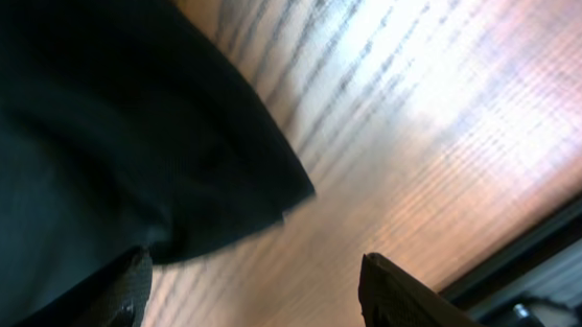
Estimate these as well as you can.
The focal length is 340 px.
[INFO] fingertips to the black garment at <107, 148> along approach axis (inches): 0.9
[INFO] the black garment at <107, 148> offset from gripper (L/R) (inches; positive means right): -1.8
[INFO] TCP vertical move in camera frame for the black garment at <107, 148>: up
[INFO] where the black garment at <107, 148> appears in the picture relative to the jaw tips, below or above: above
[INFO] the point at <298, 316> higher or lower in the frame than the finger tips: lower
